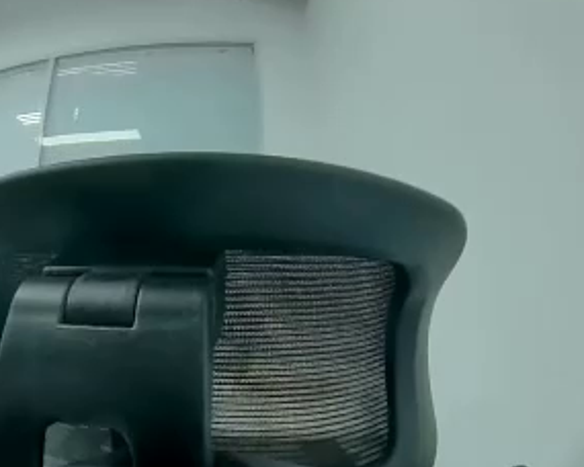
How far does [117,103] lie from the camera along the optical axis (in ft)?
4.328

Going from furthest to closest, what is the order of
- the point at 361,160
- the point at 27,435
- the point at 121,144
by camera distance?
1. the point at 121,144
2. the point at 361,160
3. the point at 27,435

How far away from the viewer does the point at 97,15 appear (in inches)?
54.05

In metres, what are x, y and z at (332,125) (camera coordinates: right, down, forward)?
(0.176, -0.437, 1.317)

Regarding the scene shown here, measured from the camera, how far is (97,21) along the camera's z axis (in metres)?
1.367

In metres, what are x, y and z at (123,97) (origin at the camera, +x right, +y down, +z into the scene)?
(-0.761, -0.703, 1.332)

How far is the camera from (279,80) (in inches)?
60.10

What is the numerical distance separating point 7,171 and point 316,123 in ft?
5.039

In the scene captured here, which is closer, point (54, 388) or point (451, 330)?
point (54, 388)

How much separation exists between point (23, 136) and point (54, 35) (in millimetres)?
646

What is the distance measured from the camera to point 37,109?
1215 mm

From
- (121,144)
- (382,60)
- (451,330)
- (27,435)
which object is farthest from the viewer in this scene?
(121,144)

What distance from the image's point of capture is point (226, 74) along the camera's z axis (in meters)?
1.472

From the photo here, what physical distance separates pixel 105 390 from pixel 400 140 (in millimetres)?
919

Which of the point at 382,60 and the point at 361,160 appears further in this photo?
the point at 361,160

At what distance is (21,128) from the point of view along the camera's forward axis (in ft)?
3.861

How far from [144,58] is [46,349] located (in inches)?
68.87

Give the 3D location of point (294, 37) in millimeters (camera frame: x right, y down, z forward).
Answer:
(62, -1029, 1602)

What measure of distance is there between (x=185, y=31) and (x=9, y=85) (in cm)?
100.8

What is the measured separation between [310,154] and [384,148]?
23.00 inches

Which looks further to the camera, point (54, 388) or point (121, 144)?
point (121, 144)

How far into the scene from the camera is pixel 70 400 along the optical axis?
5.8cm

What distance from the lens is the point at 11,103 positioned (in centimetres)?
118.1
